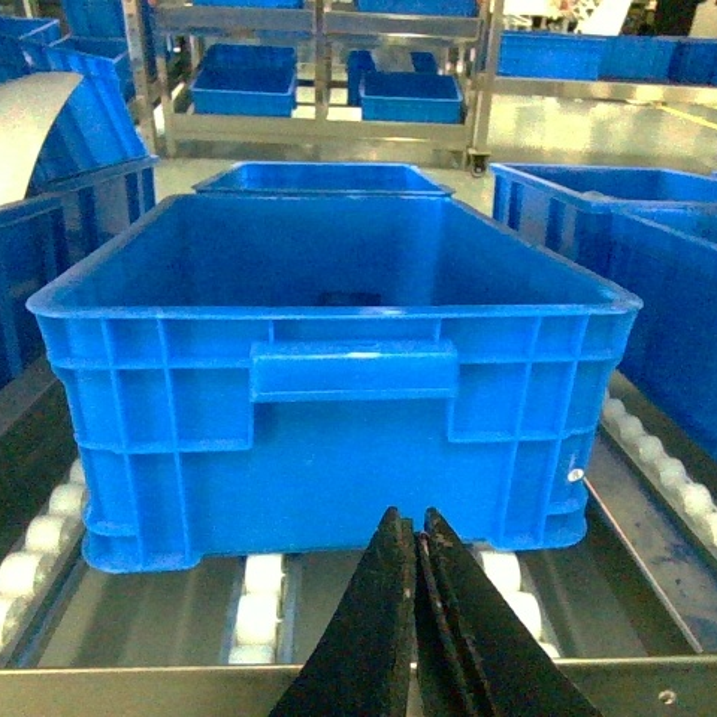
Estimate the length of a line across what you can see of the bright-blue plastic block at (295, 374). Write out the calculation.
Physical size ≈ 29.0 cm
Opposite edges: (67, 389), (618, 355)
Size in the image = √((618 - 67)² + (389 - 355)²) = 552 px
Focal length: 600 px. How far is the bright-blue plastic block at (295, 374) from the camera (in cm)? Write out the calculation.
Depth = focal length · physical size / size in the image = 600 · 29.0 / 552 = 31.5 cm
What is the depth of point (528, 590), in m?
0.368
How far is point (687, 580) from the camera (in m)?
0.334
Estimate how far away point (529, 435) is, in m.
0.337
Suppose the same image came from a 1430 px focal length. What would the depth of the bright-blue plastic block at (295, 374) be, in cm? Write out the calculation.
Depth = focal length · physical size / size in the image = 1430 · 29.0 / 552 = 75.1 cm
